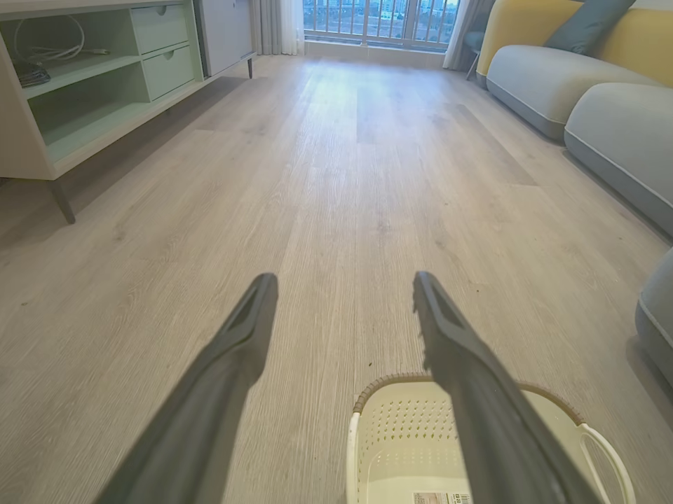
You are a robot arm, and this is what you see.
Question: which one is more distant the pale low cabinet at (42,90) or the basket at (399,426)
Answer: the pale low cabinet

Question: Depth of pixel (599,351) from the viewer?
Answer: 68.8 centimetres

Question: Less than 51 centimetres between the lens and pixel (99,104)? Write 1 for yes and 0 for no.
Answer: 0

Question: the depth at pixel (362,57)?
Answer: 349.4 centimetres

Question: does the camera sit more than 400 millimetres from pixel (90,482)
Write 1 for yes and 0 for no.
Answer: 1

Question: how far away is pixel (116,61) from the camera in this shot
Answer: 103.7 centimetres

